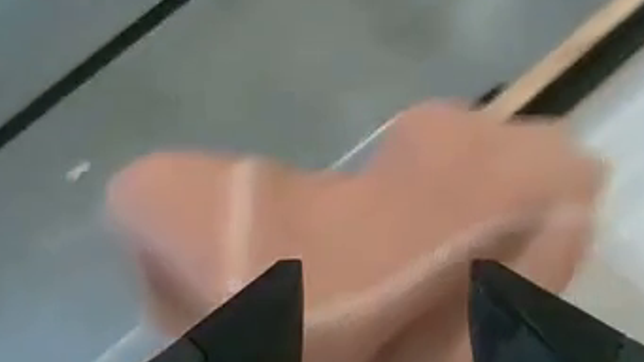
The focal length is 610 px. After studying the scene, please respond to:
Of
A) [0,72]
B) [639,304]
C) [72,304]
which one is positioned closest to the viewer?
[639,304]

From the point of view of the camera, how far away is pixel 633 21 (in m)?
0.433

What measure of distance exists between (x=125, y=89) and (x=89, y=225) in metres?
0.408

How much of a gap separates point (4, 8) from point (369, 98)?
129.0 centimetres

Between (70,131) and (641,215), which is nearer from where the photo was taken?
(641,215)

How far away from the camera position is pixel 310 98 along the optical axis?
61.98 inches

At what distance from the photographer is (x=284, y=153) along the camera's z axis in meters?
1.531

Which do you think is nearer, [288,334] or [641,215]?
[288,334]

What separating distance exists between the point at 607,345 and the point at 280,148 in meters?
1.478

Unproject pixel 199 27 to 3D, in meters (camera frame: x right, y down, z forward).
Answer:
(-0.352, -0.443, 1.773)

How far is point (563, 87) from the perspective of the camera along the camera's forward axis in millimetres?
423

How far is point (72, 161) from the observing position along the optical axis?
1689 millimetres

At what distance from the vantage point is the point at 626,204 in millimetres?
388

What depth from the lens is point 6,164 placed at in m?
1.749

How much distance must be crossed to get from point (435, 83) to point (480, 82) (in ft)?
0.357

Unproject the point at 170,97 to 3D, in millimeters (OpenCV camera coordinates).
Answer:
(-413, -230, 1692)

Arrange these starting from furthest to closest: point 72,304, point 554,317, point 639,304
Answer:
point 72,304 > point 639,304 > point 554,317

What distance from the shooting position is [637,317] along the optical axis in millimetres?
360

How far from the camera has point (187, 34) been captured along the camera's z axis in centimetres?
177.3

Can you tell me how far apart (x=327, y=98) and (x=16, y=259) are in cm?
91.1

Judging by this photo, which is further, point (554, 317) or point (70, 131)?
point (70, 131)

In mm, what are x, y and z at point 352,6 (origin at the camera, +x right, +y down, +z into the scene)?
(83, -474, 1665)

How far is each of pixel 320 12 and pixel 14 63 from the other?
0.956m
